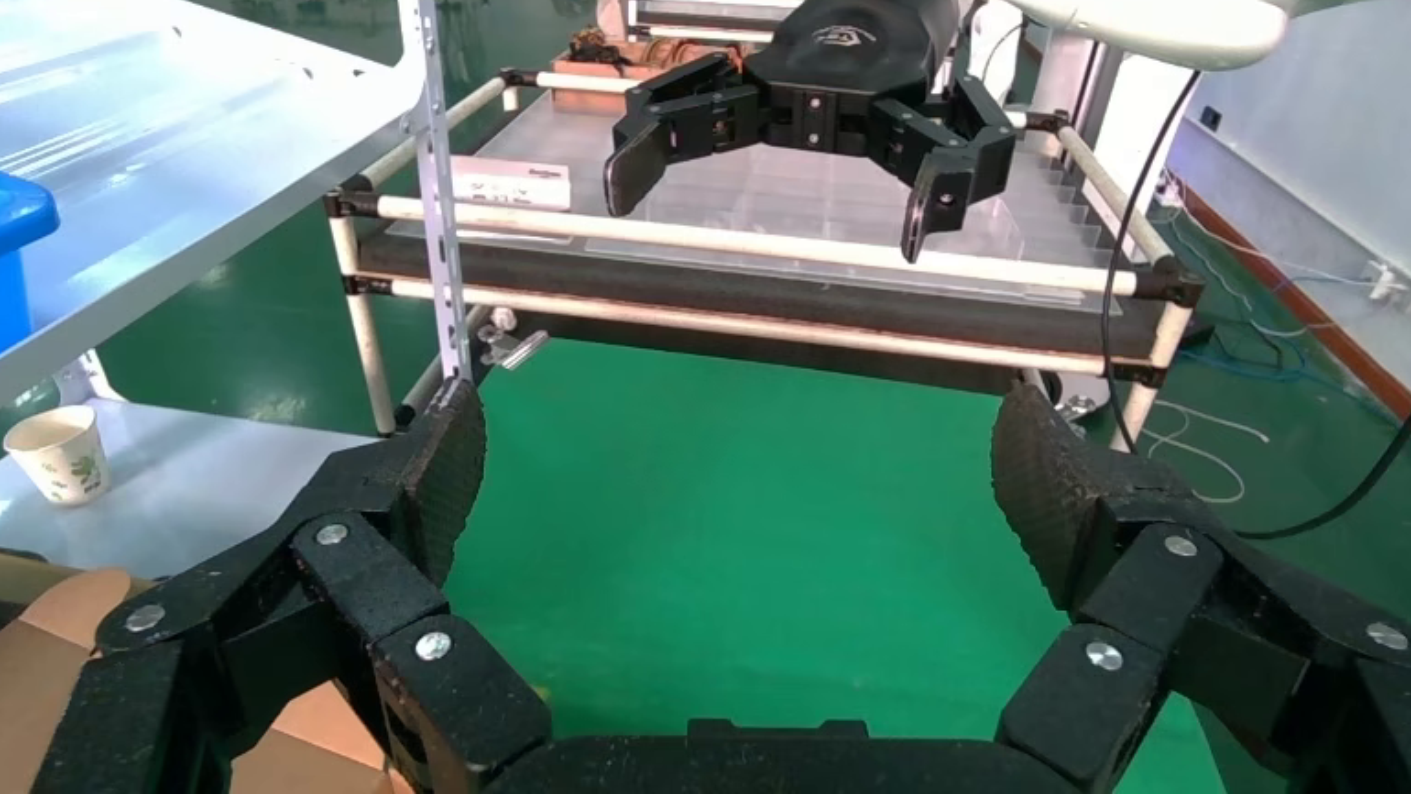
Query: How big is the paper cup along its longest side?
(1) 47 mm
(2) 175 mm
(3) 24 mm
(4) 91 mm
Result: (4) 91 mm
